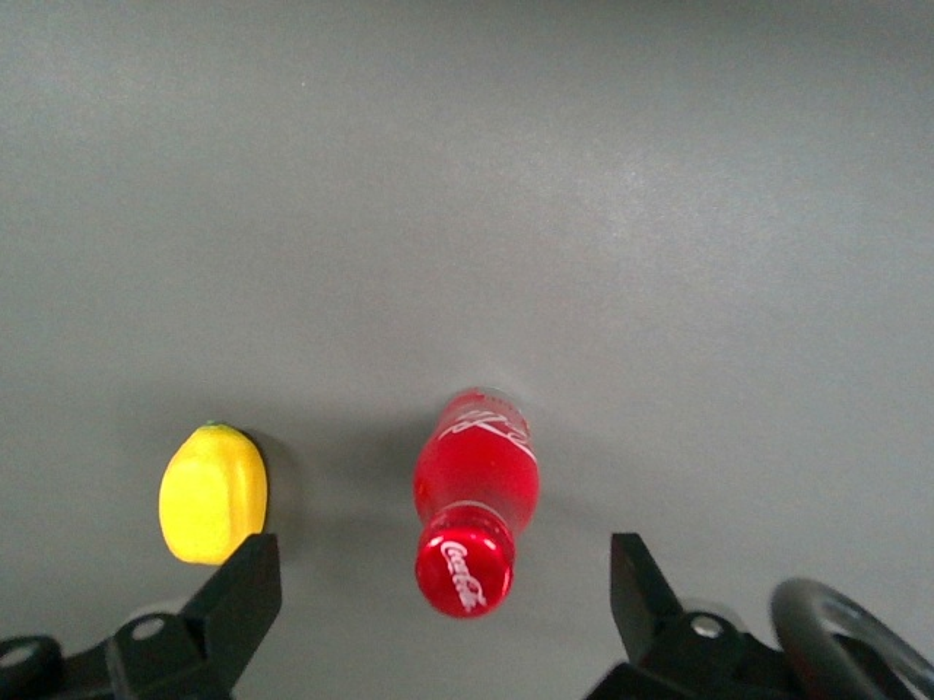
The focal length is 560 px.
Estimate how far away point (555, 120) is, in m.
0.312
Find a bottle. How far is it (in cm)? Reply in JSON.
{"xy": [475, 484], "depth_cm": 17.4}
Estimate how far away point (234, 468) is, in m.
0.300
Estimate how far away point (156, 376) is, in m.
0.330
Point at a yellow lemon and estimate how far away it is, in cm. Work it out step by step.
Location: (212, 495)
Opposite edges: (213, 423), (213, 563)
Apparent size = 563 − 423 = 140 px
True size ≈ 7.5 cm
Distance = focal length × true size / apparent size = 560 × 7.5 / 140 = 30.0 cm
